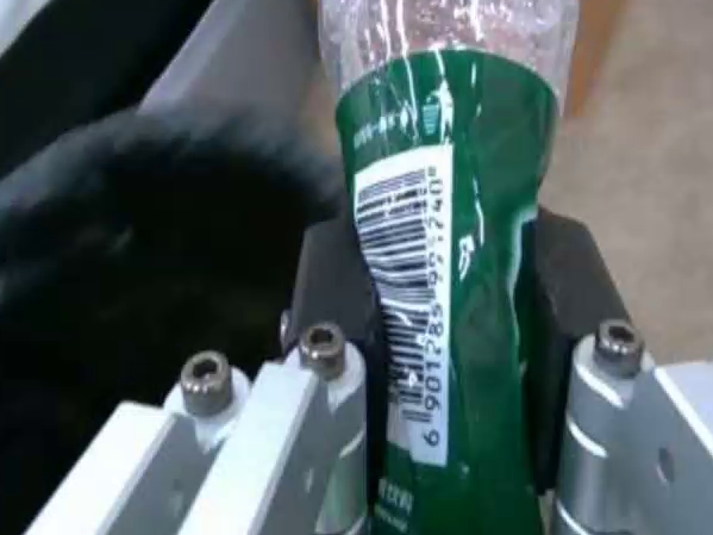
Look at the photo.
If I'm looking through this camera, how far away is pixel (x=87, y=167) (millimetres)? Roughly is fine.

250 millimetres

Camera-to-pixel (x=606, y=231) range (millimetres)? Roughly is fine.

645 millimetres

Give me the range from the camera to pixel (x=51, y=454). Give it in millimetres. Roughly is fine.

272 millimetres

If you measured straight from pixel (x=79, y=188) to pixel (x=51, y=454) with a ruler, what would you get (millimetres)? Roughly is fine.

93 millimetres

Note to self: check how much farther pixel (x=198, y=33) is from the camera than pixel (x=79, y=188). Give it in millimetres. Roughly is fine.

500 millimetres

